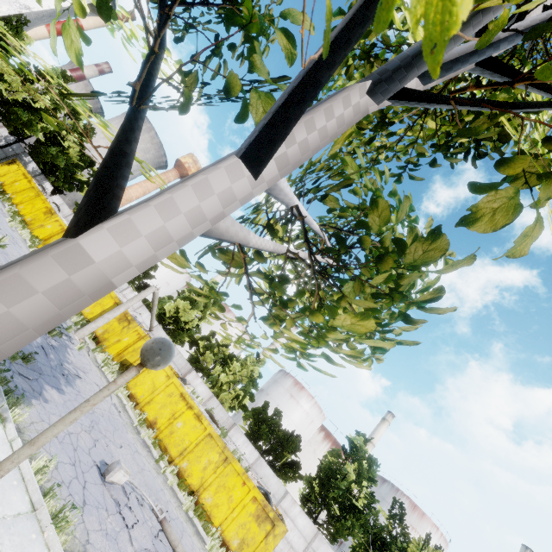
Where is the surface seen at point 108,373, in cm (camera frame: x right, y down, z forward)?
(-917, 530, 1509)

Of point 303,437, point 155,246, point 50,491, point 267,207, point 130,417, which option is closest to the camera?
point 155,246

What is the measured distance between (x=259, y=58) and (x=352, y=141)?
9.30 ft

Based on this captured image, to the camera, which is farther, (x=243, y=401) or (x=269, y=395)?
(x=269, y=395)

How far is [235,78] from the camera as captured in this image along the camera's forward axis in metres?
1.41

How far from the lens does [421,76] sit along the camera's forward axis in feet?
5.25

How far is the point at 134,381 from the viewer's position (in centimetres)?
1636

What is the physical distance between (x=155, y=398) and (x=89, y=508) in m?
9.96

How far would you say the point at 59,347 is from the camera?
11508 mm

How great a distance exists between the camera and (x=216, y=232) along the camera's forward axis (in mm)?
1309

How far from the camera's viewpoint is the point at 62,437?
7.38 metres

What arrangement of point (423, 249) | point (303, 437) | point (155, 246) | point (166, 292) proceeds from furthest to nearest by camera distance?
point (166, 292) > point (303, 437) > point (423, 249) > point (155, 246)

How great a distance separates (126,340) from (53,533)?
1484 centimetres

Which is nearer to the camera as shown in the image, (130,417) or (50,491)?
(50,491)

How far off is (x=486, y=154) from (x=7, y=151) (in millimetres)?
44041

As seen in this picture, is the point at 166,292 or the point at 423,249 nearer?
the point at 423,249

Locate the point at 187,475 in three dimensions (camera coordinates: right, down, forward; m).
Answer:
(-4.44, 10.03, 13.87)

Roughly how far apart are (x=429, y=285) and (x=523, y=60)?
9.69ft

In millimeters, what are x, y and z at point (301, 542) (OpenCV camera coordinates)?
(1654, 17293, 17938)

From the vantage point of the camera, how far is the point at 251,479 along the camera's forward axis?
1380 cm

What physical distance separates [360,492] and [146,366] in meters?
24.3

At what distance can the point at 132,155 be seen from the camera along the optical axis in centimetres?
120

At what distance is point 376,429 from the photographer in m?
48.0
